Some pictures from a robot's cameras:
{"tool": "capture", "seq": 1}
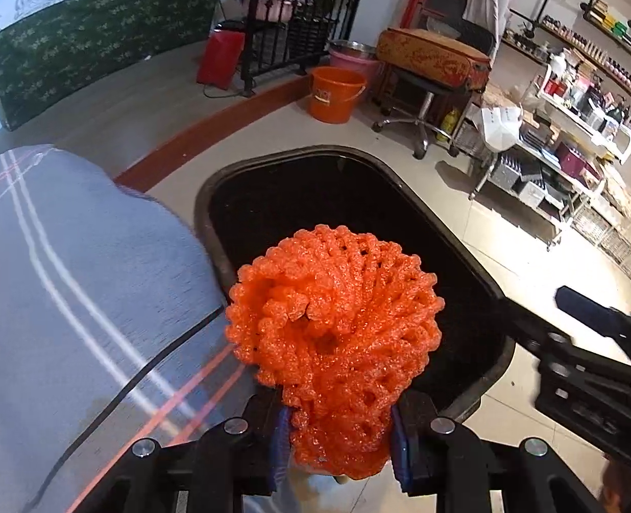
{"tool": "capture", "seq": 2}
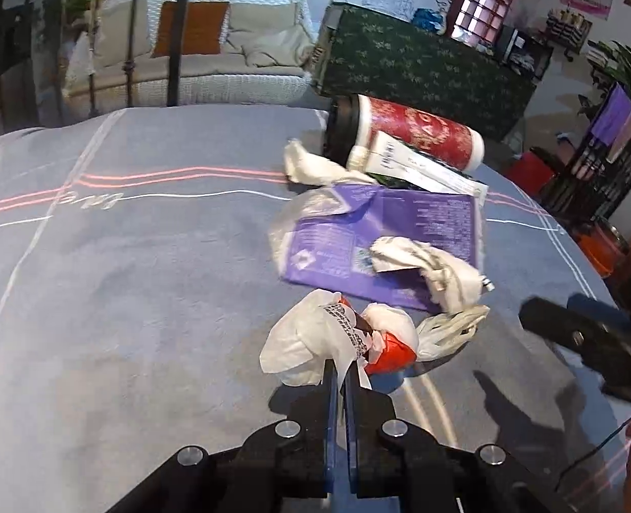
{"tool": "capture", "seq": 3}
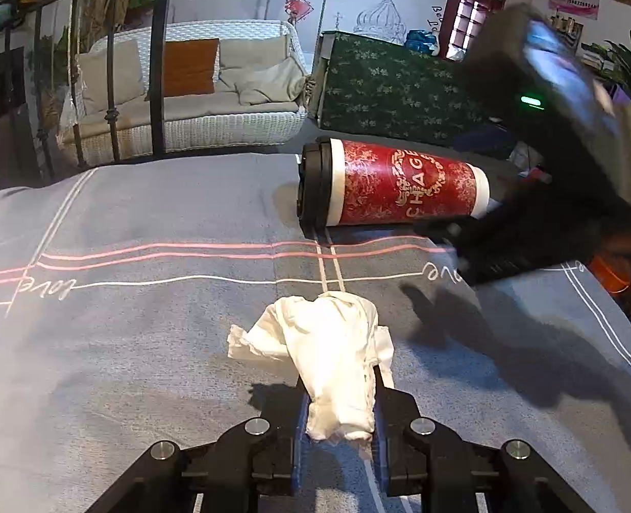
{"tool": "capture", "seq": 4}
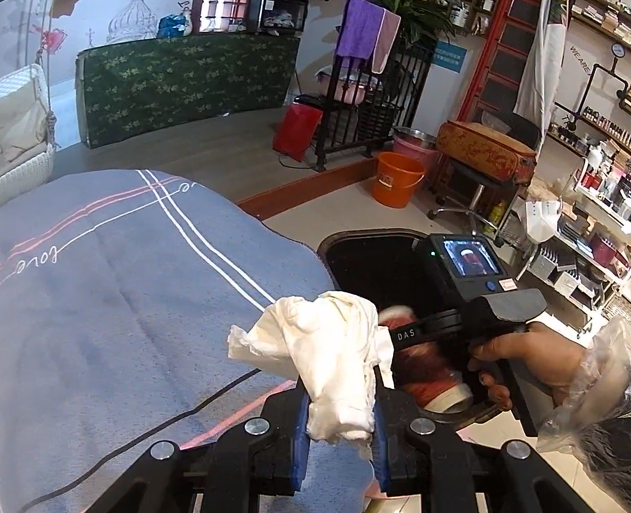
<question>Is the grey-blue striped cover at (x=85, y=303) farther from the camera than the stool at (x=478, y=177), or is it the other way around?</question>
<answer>the stool</answer>
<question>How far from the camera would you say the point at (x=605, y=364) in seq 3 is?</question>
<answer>around 201 mm</answer>
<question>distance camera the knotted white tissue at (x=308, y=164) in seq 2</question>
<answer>around 275 mm</answer>
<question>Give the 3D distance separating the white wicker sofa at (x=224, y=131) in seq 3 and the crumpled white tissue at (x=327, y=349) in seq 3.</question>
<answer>around 1272 mm</answer>
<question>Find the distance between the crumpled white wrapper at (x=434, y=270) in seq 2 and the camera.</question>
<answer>around 208 mm</answer>
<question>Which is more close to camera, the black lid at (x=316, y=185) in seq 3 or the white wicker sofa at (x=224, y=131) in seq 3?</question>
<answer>the black lid</answer>
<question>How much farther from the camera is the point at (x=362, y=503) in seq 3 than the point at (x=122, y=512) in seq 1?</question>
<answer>85 mm</answer>
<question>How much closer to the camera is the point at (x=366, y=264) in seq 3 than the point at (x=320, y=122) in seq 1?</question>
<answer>1326 mm</answer>
